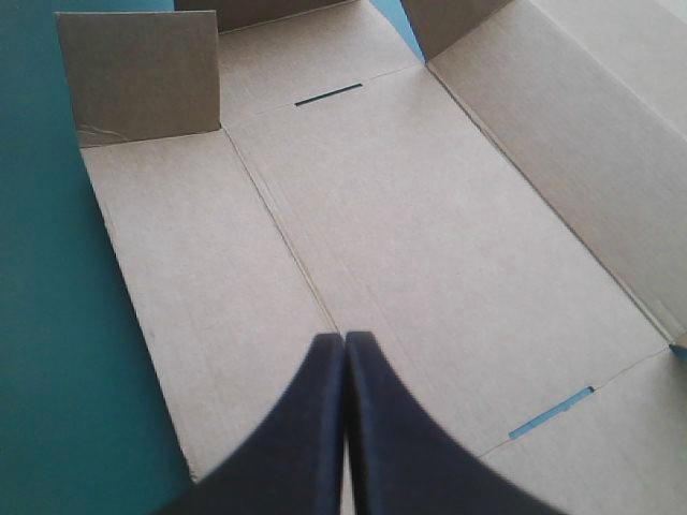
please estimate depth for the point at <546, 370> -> The point at <546, 370> appears at a camera distance of 11.7 inches.
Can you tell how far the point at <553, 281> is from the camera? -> Along the camera's viewing axis, the point at <553, 281> is 12.9 inches out.
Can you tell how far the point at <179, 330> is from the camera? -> In camera coordinates, the point at <179, 330> has a depth of 11.5 inches.
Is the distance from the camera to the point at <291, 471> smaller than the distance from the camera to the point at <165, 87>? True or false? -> True.
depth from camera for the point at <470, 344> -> In this image, the depth of the point at <470, 344> is roughly 11.9 inches.
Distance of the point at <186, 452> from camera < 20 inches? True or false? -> True.
